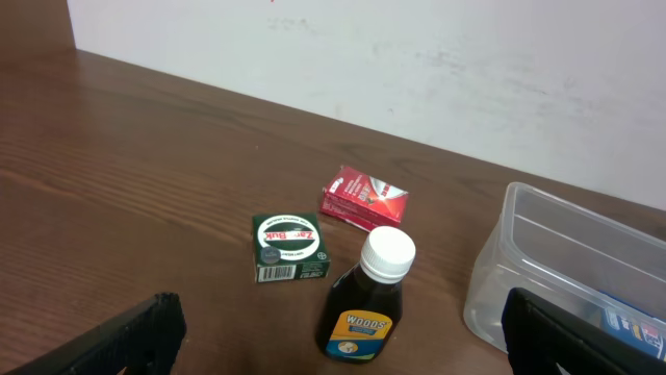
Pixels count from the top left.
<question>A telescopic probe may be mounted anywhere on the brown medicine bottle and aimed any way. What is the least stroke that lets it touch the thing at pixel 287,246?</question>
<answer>5.4 cm</answer>
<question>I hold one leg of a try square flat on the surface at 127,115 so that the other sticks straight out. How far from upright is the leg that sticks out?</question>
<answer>0 deg</answer>
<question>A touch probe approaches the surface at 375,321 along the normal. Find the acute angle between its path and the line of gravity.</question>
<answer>90 deg</answer>
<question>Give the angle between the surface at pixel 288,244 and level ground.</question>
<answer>5 deg</answer>
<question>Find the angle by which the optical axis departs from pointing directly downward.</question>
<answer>56 deg</answer>
